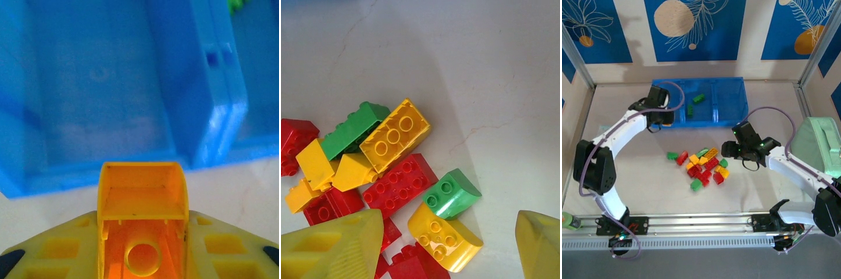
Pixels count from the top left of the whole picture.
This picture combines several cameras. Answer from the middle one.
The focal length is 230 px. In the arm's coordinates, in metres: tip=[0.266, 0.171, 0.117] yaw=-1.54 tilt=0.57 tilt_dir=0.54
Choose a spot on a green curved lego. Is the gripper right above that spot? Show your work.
Green curved lego: pixel (450, 192)
Where the gripper would land: (485, 182)
Gap right in the image ≈ -0.022 m
Gap up in the image ≈ -0.004 m
Image right, in the arm's axes = (cos(yaw), sin(yaw)) = (cos(-1.54), sin(-1.54)) = (0.031, -1.000)
Image up, in the arm's axes = (-sin(yaw), cos(yaw)) = (1.000, 0.031)
Move = gap right * image right + gap up * image up = -0.022 * (0.031, -1.000) + (-0.004) * (1.000, 0.031) = (-0.005, 0.022) m
New position = tip + move = (0.266, 0.171) + (-0.005, 0.022) = (0.261, 0.193) m
Distance to move = sqrt((-0.005)^2 + 0.022^2) = 0.023 m
Lined up (within 0.02 m)? 0.023 >= 0.02, so no
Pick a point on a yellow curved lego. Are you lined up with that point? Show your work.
Yellow curved lego: pixel (444, 235)
Where the gripper would land: (485, 182)
Gap right in the image ≈ -0.030 m
Gap up in the image ≈ -0.041 m
Image right, in the arm's axes = (cos(yaw), sin(yaw)) = (cos(-1.54), sin(-1.54)) = (0.031, -1.000)
Image up, in the arm's axes = (-sin(yaw), cos(yaw)) = (1.000, 0.031)
Move = gap right * image right + gap up * image up = -0.030 * (0.031, -1.000) + (-0.041) * (1.000, 0.031) = (-0.042, 0.029) m
New position = tip + move = (0.266, 0.171) + (-0.042, 0.029) = (0.224, 0.200) m
Distance to move = sqrt((-0.042)^2 + 0.029^2) = 0.051 m
Lined up (within 0.02 m)? 0.051 >= 0.02, so no
